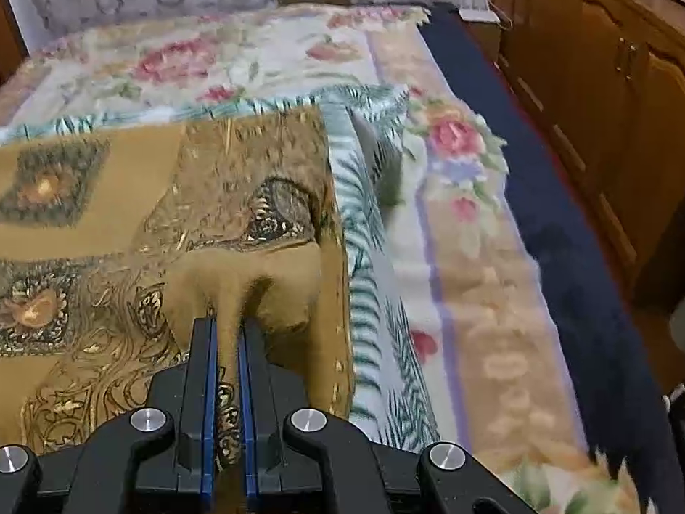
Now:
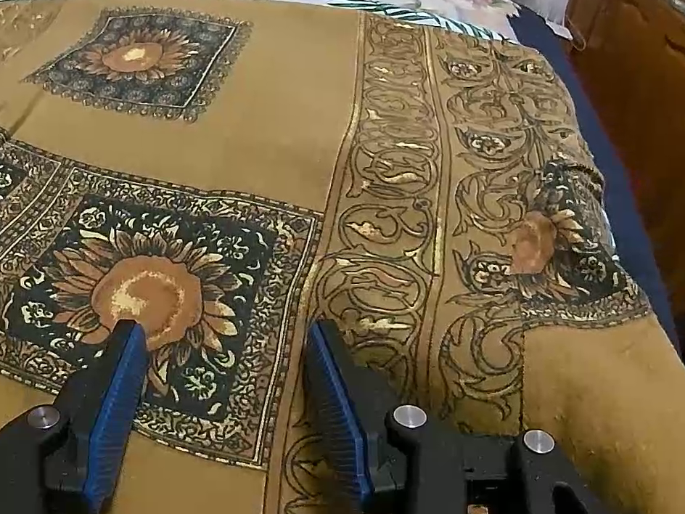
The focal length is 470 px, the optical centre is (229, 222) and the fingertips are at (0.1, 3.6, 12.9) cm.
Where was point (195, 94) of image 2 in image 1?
[76, 209]
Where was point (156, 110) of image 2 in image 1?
[55, 224]
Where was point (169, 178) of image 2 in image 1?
[56, 257]
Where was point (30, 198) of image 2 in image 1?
out of view
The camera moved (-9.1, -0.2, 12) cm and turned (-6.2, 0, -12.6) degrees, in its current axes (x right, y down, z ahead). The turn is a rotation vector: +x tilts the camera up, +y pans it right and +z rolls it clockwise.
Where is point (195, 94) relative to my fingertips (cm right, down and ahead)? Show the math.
Match in image 1: (76, 209)
Lens distortion: too large to triangulate
Estimated depth ≈ 17.6 cm
Right of the camera ≈ -1.3 cm
Down from the camera ≈ -5.0 cm
Offset = (right, down, depth) − fingertips = (-1.3, -5.0, 17.6) − (0.1, 3.6, 12.9) = (-1.4, -8.6, 4.7) cm
Is that point where the fingertips would close? no
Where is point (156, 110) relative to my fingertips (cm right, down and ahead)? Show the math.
Match in image 1: (55, 224)
Lens distortion: too large to triangulate
Estimated depth ≈ 17.0 cm
Right of the camera ≈ -2.7 cm
Down from the camera ≈ -4.2 cm
Offset = (right, down, depth) − fingertips = (-2.7, -4.2, 17.0) − (0.1, 3.6, 12.9) = (-2.8, -7.8, 4.1) cm
Is that point where the fingertips would close? no
